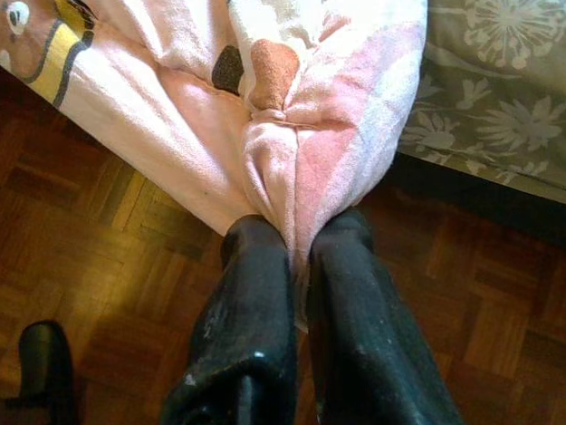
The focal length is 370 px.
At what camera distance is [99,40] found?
14.0 cm

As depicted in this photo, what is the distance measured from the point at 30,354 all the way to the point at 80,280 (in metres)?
0.143

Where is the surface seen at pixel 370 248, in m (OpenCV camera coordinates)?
(0.019, 0.008, 0.079)

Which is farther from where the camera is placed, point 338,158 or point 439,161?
point 439,161

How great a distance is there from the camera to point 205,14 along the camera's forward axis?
0.425 feet

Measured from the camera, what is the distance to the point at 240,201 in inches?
4.22

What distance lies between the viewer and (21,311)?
0.629 m

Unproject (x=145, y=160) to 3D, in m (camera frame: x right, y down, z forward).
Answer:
(-0.048, -0.018, 0.125)

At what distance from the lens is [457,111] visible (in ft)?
1.430

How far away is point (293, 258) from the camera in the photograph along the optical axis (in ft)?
0.271

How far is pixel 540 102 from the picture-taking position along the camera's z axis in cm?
38.4

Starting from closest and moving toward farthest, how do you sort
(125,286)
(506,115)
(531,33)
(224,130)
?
(224,130) → (531,33) → (506,115) → (125,286)

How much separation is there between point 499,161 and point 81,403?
2.556 ft

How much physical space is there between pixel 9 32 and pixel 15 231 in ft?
2.046

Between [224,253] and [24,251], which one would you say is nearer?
[224,253]

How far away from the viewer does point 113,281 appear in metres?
0.646

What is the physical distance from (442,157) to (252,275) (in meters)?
0.554

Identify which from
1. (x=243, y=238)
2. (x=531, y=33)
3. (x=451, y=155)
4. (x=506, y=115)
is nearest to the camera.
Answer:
(x=243, y=238)

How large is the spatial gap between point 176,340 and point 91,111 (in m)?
0.592

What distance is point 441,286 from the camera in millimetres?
731

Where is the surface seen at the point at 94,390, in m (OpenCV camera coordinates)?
(-0.328, 0.308, 0.630)

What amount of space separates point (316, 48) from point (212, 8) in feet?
0.158

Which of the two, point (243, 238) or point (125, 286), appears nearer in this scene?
point (243, 238)
